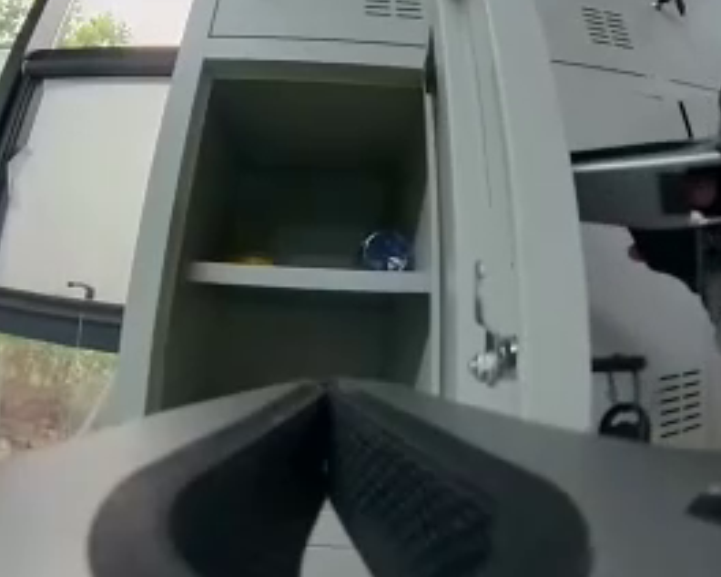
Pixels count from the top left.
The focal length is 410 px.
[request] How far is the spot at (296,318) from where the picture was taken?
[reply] approx. 54.1 cm
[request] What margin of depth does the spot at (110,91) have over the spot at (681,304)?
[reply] approx. 71.3 cm
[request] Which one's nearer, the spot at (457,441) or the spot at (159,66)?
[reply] the spot at (457,441)
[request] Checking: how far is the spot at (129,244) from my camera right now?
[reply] approx. 105.9 cm
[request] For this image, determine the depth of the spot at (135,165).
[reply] approx. 108.5 cm
